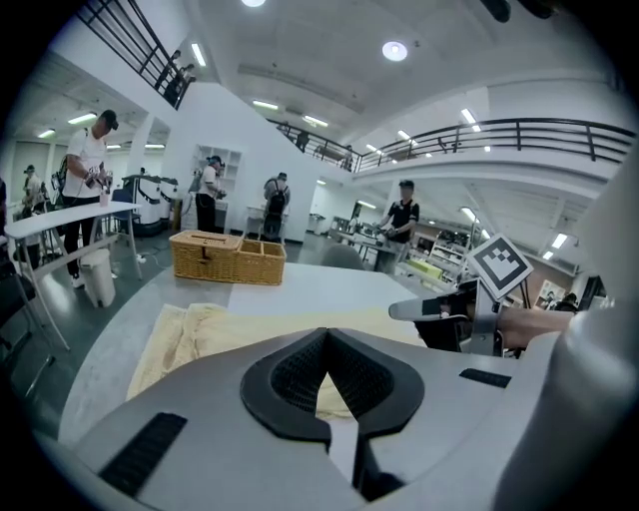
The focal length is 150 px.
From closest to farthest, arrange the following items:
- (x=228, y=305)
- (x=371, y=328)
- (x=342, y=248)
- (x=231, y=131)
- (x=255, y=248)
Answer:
1. (x=228, y=305)
2. (x=371, y=328)
3. (x=255, y=248)
4. (x=342, y=248)
5. (x=231, y=131)

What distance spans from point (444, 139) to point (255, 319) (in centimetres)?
481.1

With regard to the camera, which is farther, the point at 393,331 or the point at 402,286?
the point at 402,286

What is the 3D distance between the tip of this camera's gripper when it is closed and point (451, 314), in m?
0.162

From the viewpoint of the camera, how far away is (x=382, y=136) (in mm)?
5699

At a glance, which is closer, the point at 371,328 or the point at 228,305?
the point at 228,305

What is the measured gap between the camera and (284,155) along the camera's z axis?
10.453 ft

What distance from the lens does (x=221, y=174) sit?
2714 mm

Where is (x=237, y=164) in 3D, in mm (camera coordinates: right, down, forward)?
(-1916, -1981, 2777)

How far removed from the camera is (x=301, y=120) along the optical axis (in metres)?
6.051

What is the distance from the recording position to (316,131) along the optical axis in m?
6.542

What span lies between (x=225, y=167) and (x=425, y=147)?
184.99 inches

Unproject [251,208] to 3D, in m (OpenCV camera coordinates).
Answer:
(-1.569, -0.986, 2.995)

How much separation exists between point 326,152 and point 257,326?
611.2 cm

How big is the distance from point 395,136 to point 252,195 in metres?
6.571

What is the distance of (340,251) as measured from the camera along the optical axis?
99.5cm

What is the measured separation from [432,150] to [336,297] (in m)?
4.484

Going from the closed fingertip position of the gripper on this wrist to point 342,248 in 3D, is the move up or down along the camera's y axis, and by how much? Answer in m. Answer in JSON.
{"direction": "up", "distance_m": 0.093}

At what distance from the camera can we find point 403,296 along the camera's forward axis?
578mm

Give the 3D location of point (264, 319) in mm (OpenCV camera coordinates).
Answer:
(-120, 133, 277)

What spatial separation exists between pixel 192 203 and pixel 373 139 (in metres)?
7.844

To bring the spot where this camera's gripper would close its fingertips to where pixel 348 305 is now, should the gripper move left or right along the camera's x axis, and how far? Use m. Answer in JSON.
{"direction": "right", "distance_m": 0.064}

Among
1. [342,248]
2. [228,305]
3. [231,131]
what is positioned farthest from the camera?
[231,131]

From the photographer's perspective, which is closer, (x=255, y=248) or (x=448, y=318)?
(x=448, y=318)

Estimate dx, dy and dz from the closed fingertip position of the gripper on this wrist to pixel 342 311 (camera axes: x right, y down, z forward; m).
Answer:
(0.042, 0.102, 0.277)

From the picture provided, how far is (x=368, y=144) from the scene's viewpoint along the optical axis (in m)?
6.706

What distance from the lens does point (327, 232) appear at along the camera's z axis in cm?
685.3
